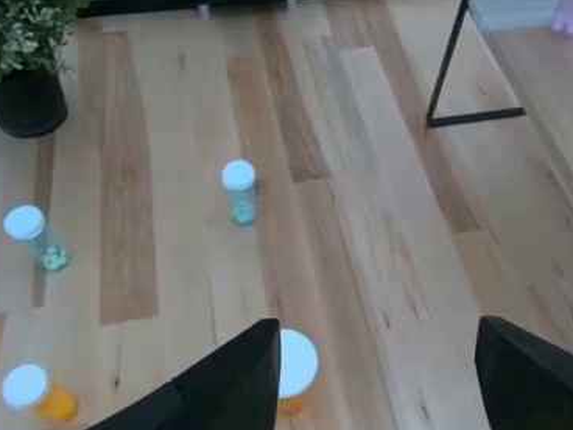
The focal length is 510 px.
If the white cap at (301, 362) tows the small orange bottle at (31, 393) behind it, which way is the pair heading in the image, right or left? right
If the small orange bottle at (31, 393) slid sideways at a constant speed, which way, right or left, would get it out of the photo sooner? left
